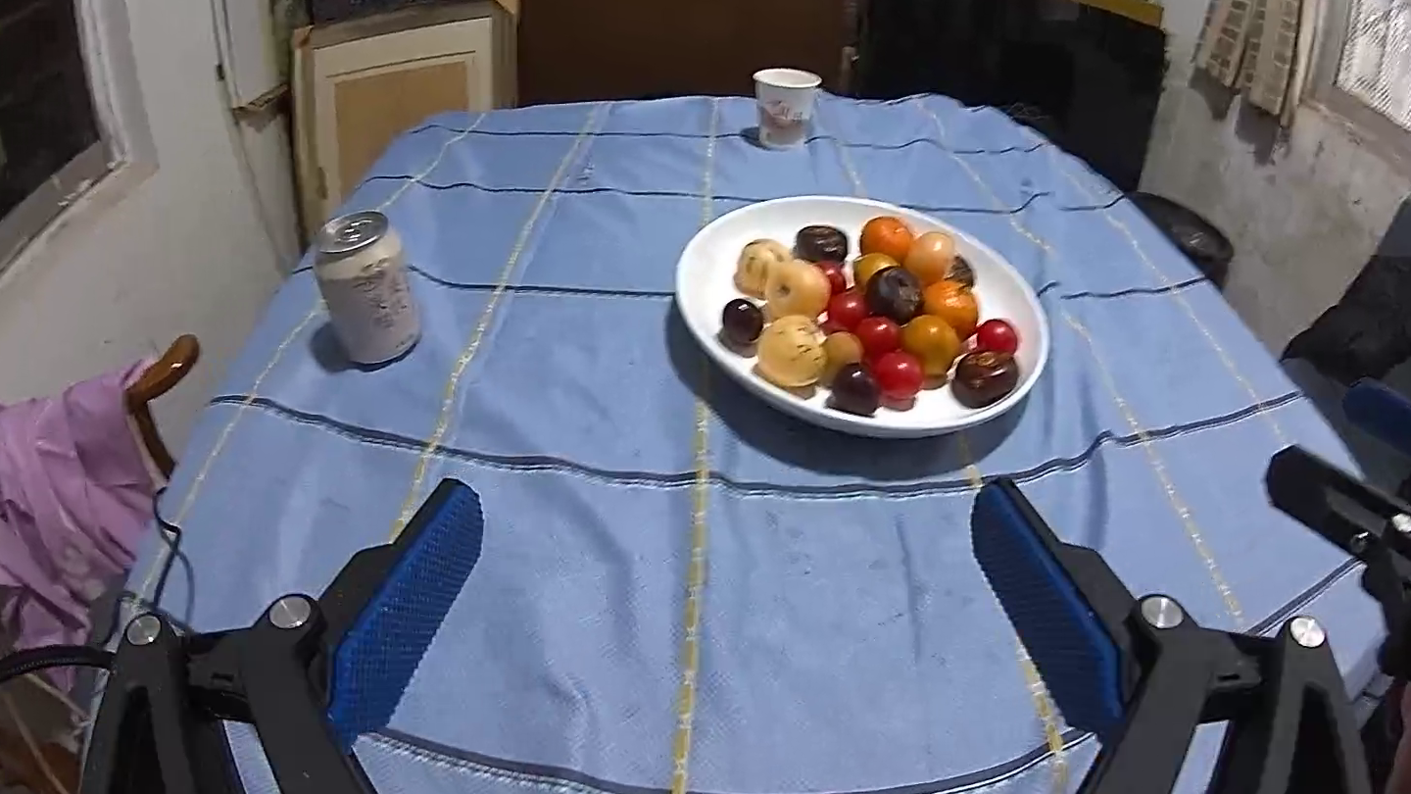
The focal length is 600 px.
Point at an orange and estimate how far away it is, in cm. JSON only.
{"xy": [948, 298], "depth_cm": 38.3}
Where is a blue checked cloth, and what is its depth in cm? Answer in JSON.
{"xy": [725, 683], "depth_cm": 22.3}
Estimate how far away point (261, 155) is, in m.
1.212
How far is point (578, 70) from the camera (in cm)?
138.9
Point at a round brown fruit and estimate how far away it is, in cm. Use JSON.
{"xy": [796, 285], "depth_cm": 38.9}
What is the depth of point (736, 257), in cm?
45.4
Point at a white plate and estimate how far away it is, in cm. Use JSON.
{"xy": [704, 280], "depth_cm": 41.7}
